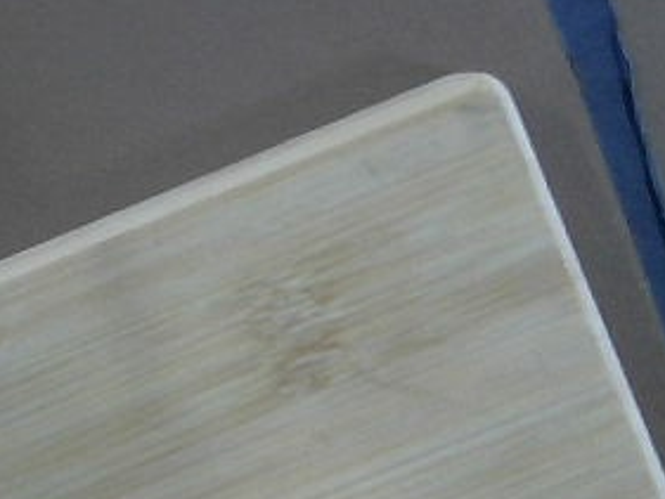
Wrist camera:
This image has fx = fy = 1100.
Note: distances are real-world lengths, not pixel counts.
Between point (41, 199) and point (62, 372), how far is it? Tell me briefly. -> Best guess: 2.9 cm.
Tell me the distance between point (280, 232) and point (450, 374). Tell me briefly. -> 3.3 cm or so.
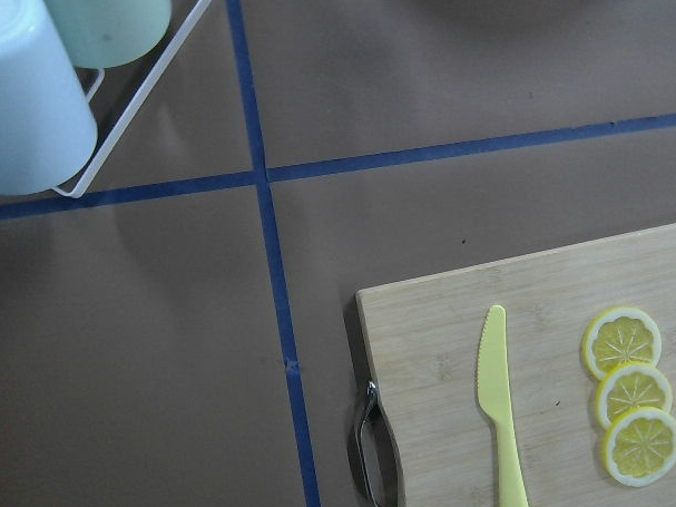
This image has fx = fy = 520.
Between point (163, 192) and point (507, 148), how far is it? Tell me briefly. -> Best guess: 24.9 cm.
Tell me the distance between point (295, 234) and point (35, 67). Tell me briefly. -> 19.2 cm or so.
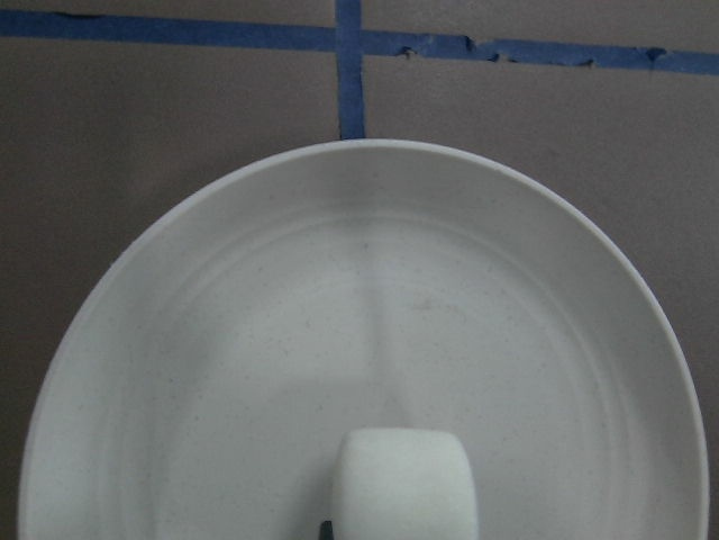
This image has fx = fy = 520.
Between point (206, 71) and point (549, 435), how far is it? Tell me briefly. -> Best guess: 17.7 cm.
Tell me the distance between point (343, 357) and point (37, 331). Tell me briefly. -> 9.8 cm or so.
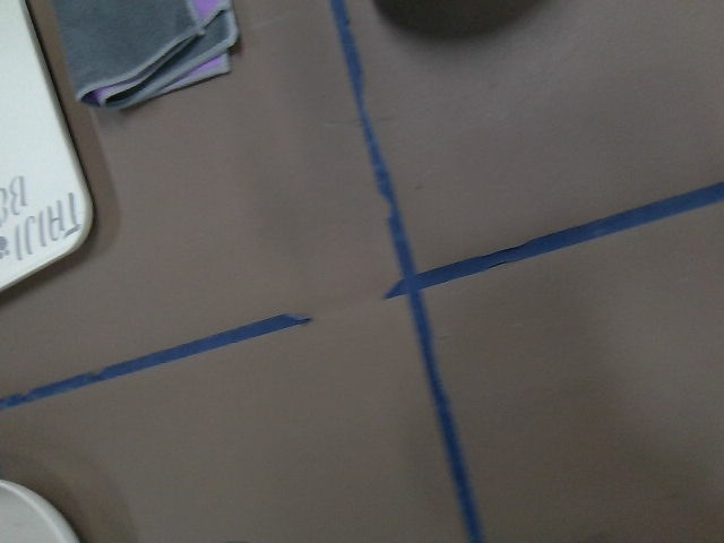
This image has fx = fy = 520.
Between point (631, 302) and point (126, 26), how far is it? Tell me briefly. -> Best guess: 39.4 cm.
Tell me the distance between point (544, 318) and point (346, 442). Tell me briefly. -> 15.3 cm or so.
